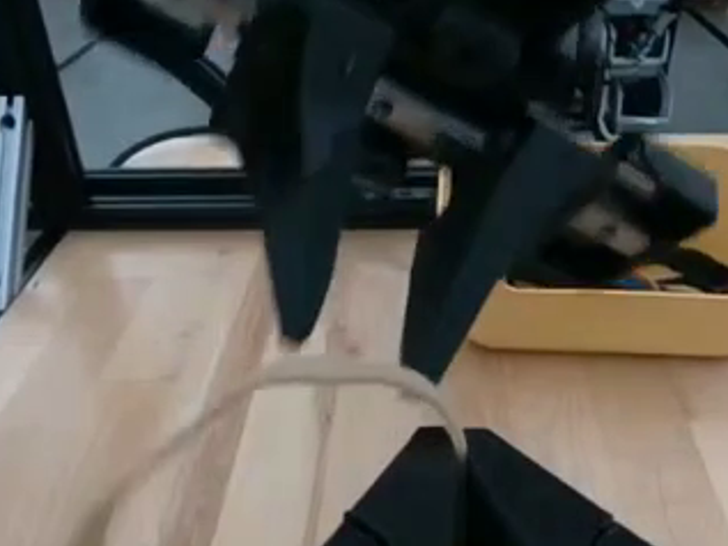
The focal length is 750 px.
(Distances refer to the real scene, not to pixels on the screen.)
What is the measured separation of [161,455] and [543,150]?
264 millimetres

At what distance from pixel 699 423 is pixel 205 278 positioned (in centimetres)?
32.5

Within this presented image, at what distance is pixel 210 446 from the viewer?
14.98 inches

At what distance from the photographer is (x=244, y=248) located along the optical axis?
553 mm

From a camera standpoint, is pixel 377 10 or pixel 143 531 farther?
pixel 143 531

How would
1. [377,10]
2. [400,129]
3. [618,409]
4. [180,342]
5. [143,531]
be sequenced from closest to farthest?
1. [377,10]
2. [400,129]
3. [143,531]
4. [618,409]
5. [180,342]

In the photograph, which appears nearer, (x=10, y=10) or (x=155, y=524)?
(x=155, y=524)

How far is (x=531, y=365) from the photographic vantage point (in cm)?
42.5

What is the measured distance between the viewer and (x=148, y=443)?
0.38 m

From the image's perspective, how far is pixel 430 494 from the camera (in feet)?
0.26

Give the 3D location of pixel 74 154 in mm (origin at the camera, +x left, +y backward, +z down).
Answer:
(213, -562, -86)

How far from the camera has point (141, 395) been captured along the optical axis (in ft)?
1.37

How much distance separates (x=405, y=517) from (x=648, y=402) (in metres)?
0.36

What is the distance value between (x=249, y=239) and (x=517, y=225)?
392mm

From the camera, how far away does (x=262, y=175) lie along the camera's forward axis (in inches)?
7.35

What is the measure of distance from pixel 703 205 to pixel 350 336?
27.1cm

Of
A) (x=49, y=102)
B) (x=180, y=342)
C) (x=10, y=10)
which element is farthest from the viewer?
(x=49, y=102)

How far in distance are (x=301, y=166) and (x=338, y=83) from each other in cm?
2.2

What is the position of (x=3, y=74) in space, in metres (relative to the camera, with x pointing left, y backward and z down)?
(0.244, -0.519, -0.133)

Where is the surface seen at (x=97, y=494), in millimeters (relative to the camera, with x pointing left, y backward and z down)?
(128, -354, 107)

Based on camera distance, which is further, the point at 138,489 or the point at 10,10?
the point at 10,10

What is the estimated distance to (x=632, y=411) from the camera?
39.0cm

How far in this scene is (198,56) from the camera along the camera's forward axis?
0.21 meters
